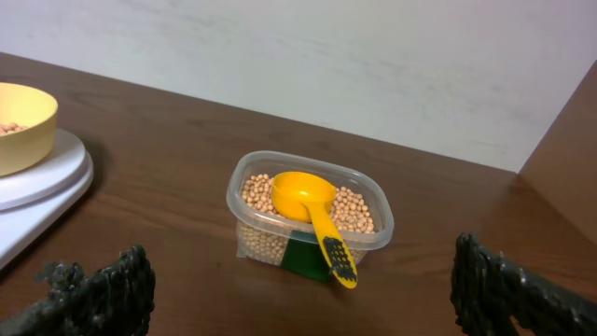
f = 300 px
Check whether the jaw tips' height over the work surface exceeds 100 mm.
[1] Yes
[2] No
1
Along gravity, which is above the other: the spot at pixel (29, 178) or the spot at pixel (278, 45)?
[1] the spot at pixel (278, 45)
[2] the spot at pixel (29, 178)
1
